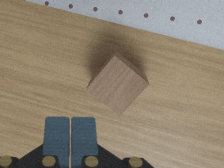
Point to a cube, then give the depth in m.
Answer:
(118, 83), 0.219 m

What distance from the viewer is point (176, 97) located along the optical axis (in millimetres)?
251

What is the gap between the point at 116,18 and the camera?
24.0 centimetres

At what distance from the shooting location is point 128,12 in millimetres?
239

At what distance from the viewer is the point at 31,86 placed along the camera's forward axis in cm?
25.3
